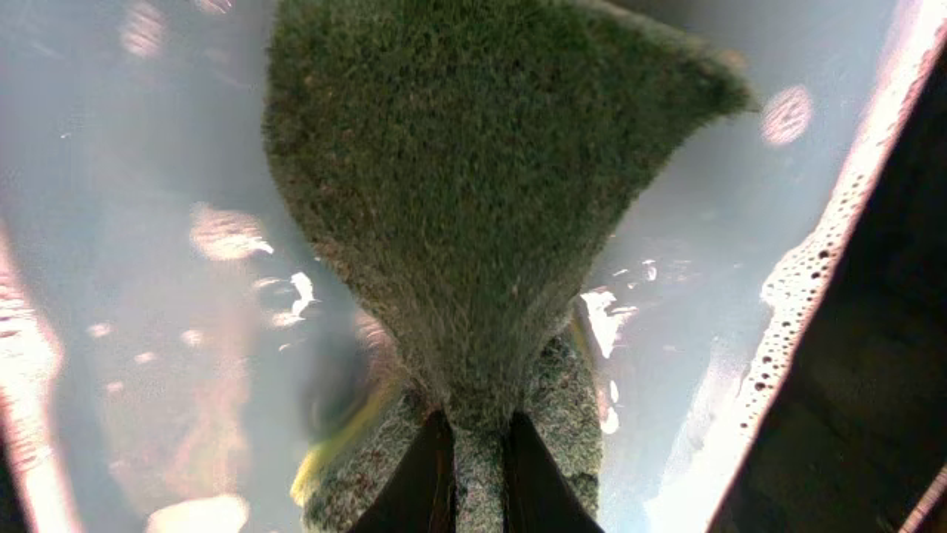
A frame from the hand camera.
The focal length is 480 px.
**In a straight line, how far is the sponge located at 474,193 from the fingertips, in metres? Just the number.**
0.048

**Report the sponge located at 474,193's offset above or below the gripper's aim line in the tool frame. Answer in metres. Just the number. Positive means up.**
0.048

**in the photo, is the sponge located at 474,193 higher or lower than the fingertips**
higher

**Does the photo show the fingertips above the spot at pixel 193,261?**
no

